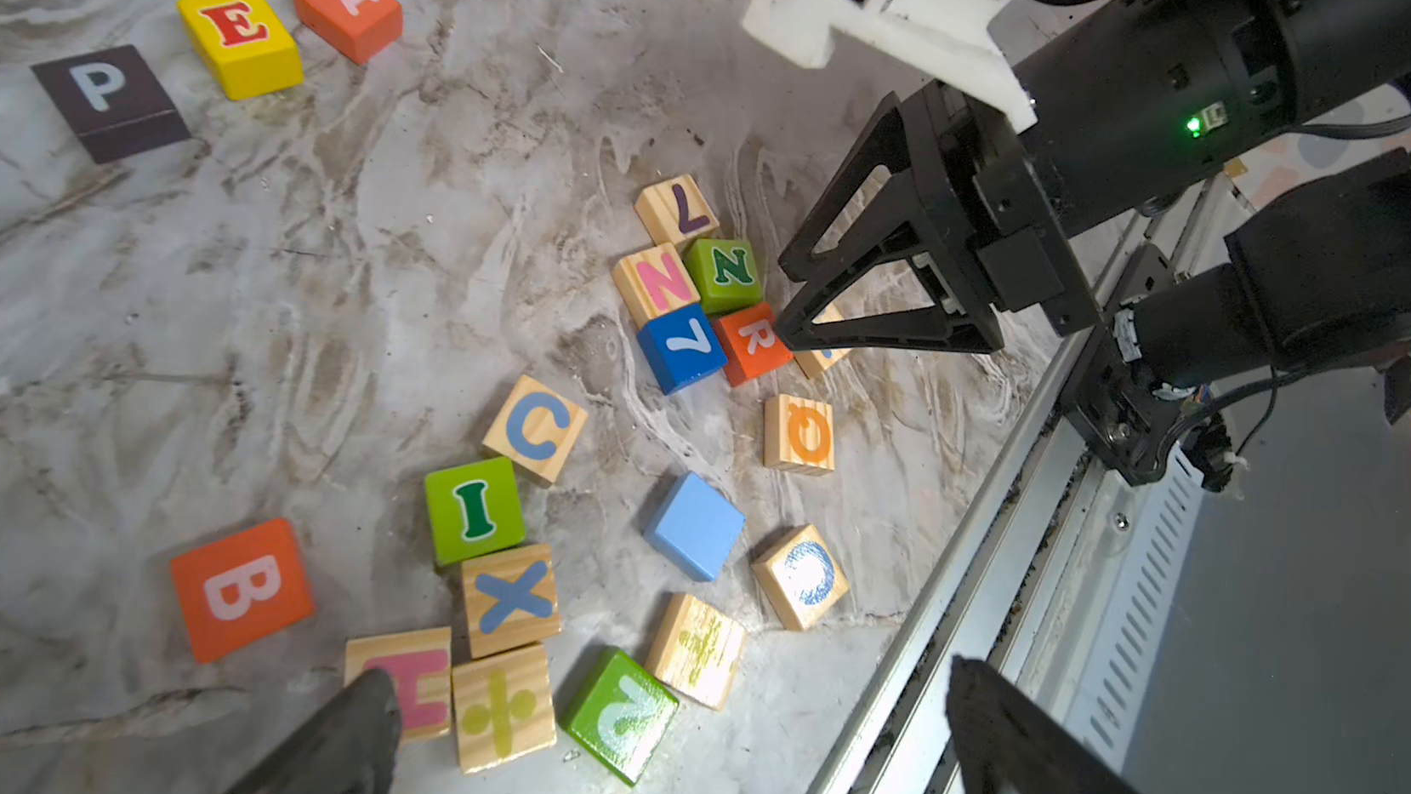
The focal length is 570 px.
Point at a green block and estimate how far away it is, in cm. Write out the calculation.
Location: (623, 708)
Opposite edges: (582, 691), (660, 740)
Size in the image = sqrt((660 - 582)**2 + (740 - 691)**2) = 92 px
True size ~ 3.2 cm
Distance = focal length * true size / size in the image = 570 * 3.2 / 92 = 19.8 cm
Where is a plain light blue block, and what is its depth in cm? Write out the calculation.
Location: (696, 528)
Opposite edges: (673, 562), (721, 495)
Size in the image = sqrt((721 - 673)**2 + (562 - 495)**2) = 82 px
True size ~ 3.1 cm
Distance = focal length * true size / size in the image = 570 * 3.1 / 82 = 21.5 cm
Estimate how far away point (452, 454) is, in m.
0.216
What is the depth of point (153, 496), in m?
0.179
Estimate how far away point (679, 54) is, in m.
0.332
